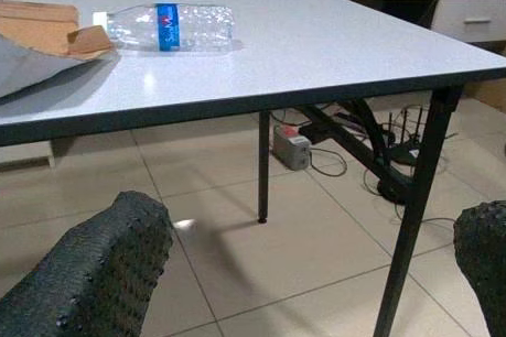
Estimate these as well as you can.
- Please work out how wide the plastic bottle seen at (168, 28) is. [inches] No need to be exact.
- It's about 2 inches across.
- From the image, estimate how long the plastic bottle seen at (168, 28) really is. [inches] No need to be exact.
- Roughly 6 inches at its longest.
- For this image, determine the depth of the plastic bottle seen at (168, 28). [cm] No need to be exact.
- The plastic bottle seen at (168, 28) sits about 50 centimeters away.
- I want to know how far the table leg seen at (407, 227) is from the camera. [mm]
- That's 738 millimeters.
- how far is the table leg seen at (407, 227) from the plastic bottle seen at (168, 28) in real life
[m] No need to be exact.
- It comes to 0.48 meters.
